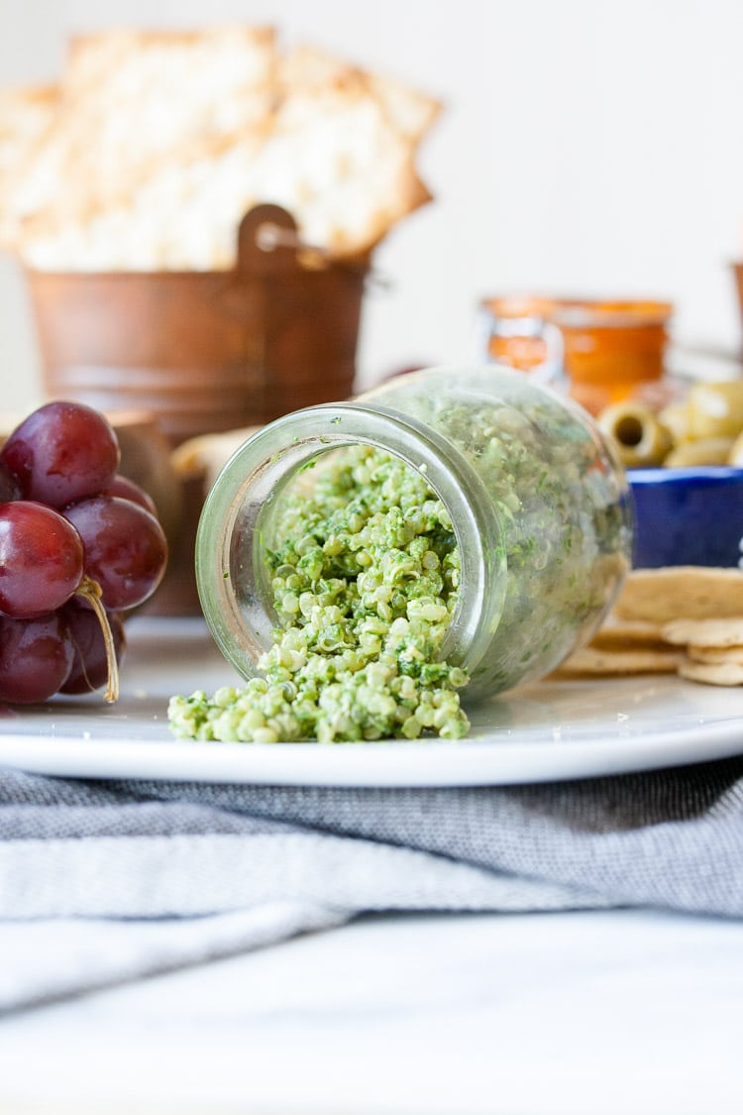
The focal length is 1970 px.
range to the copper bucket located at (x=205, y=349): 535 mm
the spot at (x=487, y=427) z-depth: 403 mm
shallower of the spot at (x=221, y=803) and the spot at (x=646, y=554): The spot at (x=221, y=803)
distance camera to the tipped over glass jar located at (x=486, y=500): 383 mm
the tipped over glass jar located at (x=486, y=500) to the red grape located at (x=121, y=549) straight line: 82 mm
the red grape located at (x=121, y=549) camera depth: 415 mm
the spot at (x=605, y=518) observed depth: 420 mm
